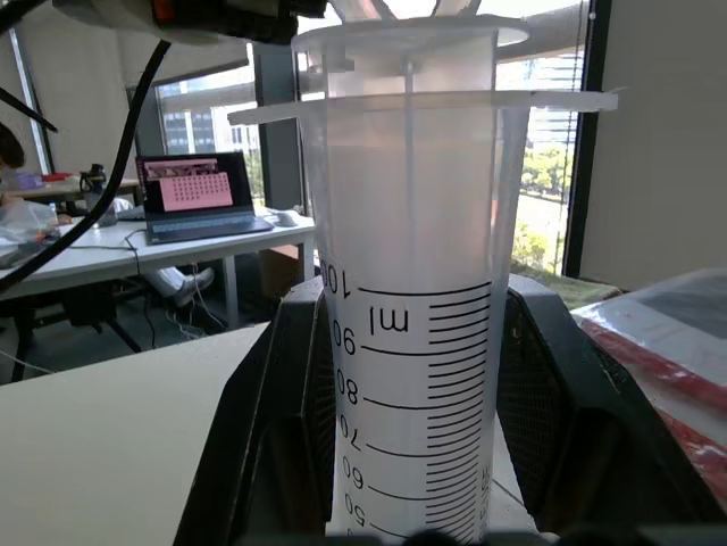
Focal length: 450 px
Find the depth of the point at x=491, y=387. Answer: 8.1 cm.
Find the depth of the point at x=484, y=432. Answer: 8.5 cm.
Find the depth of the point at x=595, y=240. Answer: 88.0 cm.
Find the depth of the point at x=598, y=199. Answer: 86.7 cm.
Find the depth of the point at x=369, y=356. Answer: 7.5 cm.
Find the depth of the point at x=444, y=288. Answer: 6.9 cm.
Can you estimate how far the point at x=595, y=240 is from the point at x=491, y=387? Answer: 91.9 cm.
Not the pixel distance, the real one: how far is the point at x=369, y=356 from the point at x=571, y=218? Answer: 94.7 cm.
